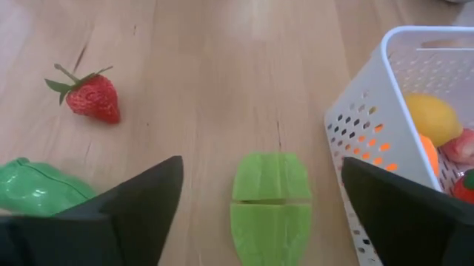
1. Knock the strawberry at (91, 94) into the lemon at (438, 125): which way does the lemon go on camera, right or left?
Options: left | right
right
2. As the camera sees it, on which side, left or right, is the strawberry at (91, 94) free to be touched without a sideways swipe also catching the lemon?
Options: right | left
left
